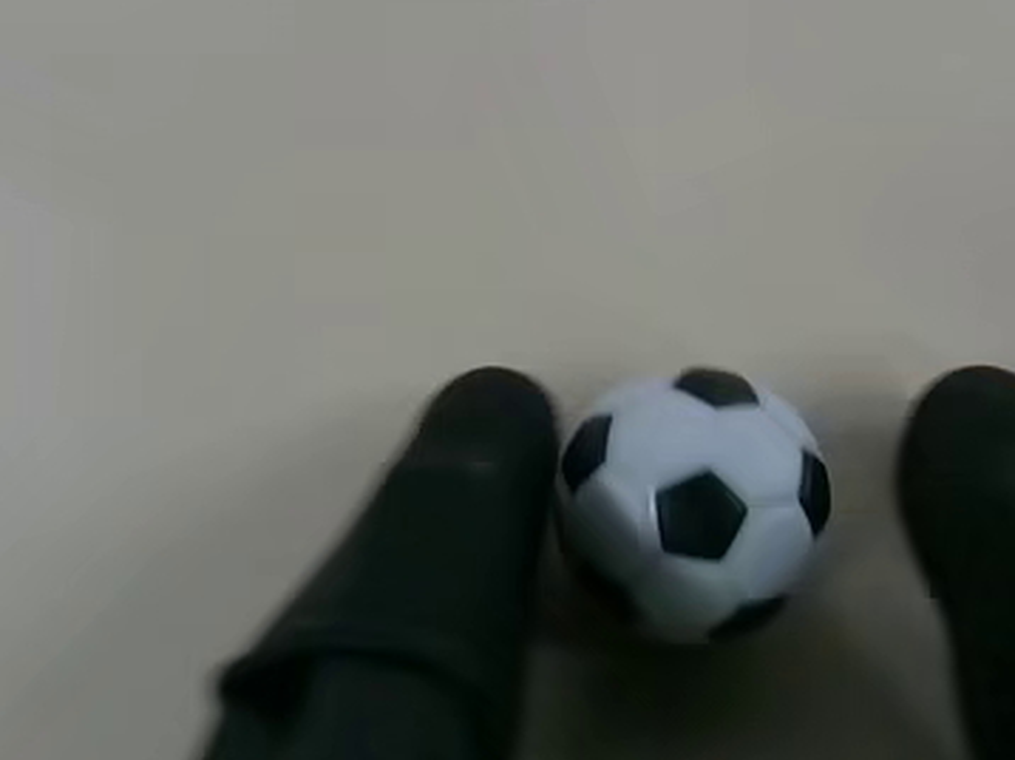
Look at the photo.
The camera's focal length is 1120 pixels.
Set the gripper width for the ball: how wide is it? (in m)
0.021 m
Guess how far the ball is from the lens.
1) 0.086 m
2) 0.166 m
1
